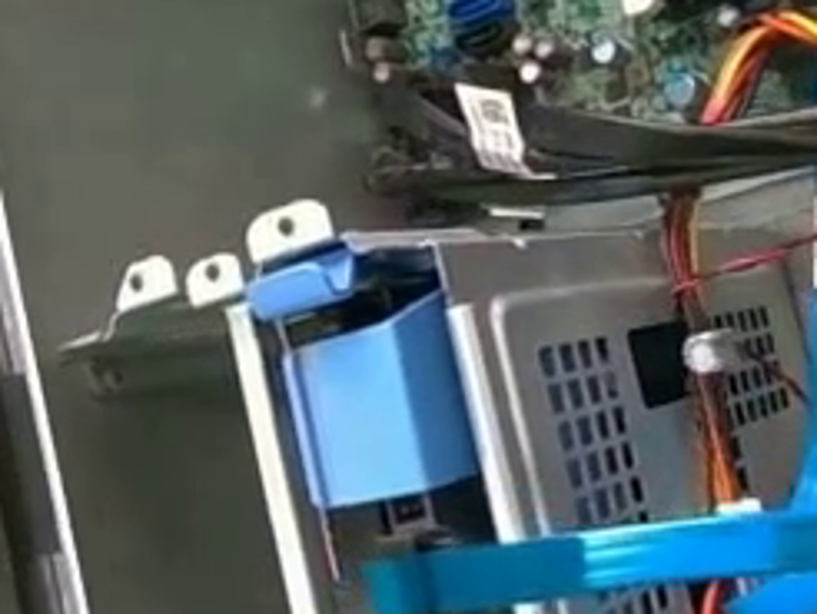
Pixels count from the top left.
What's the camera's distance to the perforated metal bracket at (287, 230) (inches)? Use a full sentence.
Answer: The perforated metal bracket at (287, 230) sits 8.3 in from the camera.
